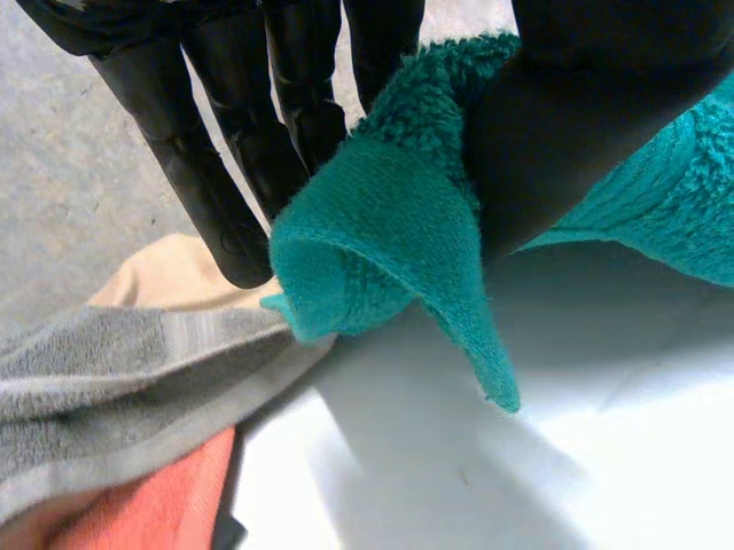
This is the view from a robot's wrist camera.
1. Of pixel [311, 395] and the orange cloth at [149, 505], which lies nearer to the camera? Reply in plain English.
Looks like the orange cloth at [149, 505].
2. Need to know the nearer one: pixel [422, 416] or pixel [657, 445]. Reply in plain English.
Pixel [657, 445] is the nearer one.
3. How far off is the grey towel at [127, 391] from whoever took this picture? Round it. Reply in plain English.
Somewhere near 23 centimeters.
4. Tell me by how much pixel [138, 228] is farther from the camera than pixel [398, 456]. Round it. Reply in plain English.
37 centimeters.
